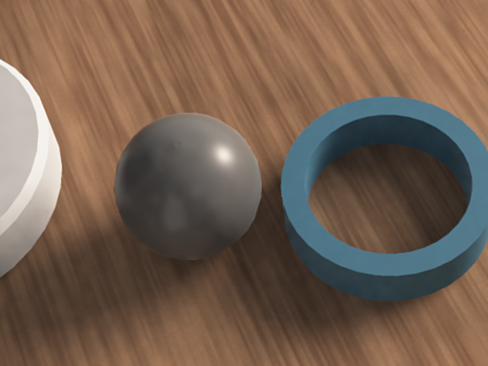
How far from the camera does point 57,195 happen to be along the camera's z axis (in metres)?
0.54

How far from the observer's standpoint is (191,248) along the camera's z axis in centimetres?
48.4

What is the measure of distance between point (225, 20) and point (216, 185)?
15.6cm

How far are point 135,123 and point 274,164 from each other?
3.03 inches

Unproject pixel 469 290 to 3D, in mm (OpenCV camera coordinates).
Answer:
(101, 48, 499)

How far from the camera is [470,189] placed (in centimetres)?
50.8

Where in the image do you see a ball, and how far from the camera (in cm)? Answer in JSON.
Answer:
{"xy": [187, 186], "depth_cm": 47.0}

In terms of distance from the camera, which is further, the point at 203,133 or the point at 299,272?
the point at 299,272

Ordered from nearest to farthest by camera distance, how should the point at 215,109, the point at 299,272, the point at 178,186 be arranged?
the point at 178,186
the point at 299,272
the point at 215,109

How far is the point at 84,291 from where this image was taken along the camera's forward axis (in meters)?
0.52

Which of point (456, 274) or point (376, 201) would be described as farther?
point (376, 201)

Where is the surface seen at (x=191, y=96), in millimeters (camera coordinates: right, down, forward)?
(-27, -45, 574)

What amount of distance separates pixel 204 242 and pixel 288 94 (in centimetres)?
12.0

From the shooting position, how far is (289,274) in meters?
0.51

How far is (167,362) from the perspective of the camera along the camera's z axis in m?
0.49

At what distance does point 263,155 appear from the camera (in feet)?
1.80

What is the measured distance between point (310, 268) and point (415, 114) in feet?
0.29

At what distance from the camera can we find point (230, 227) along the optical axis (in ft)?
1.58
